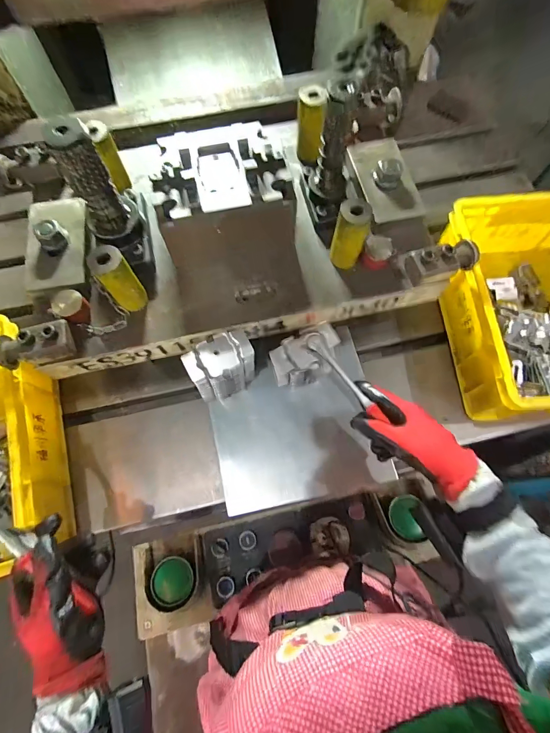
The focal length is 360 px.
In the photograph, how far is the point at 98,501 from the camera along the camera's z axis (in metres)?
0.552

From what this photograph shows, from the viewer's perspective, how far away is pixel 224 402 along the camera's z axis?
0.598 metres

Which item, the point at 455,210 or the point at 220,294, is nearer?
the point at 220,294

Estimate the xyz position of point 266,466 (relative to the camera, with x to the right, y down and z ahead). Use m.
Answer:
(-0.014, 0.160, 0.577)

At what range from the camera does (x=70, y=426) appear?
58.4cm

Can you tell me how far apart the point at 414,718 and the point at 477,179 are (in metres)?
0.902

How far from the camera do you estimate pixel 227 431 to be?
1.924 ft

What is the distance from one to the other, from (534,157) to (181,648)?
2616 mm

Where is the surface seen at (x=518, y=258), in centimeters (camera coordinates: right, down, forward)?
(46.2, -20.6, 68.9)

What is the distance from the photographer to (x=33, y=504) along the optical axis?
1.528 feet

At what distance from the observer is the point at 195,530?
2.139ft

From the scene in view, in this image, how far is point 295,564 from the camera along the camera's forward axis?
0.616 metres

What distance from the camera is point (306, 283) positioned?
0.526 meters

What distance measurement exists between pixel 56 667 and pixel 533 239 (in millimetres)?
896

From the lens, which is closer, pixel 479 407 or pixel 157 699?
pixel 479 407

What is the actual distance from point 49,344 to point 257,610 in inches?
16.91

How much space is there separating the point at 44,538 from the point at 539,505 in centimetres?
117.9

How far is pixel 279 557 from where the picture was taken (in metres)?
0.623

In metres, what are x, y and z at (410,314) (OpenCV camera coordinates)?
(0.245, -0.094, 0.653)

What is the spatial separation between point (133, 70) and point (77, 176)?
815mm

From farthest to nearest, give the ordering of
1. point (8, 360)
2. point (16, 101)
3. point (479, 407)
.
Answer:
point (16, 101) → point (479, 407) → point (8, 360)

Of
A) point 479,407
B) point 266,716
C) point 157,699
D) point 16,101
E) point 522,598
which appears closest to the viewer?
point 266,716
